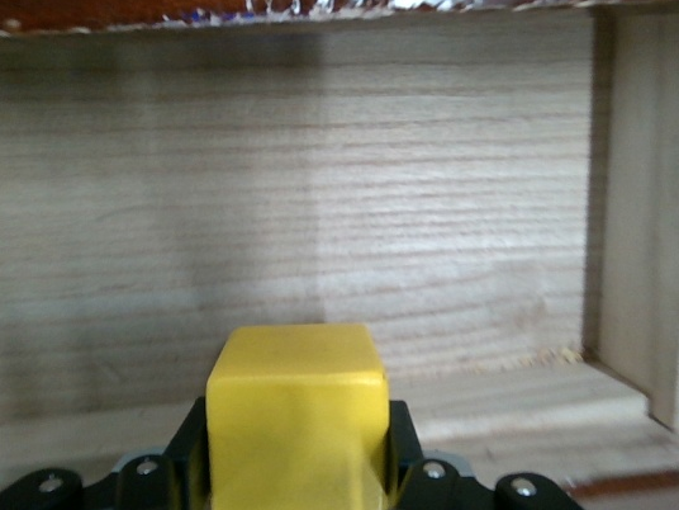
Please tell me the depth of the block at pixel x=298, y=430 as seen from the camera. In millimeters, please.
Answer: approximately 135 millimeters
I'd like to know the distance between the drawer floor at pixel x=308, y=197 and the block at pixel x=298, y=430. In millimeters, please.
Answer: approximately 108 millimeters
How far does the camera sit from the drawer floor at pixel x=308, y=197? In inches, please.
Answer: approximately 8.4 inches
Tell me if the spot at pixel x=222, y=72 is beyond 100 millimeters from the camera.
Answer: yes
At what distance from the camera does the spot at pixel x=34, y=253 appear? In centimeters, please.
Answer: approximately 20.6 centimeters
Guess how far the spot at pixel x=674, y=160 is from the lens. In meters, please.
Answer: approximately 0.187 meters
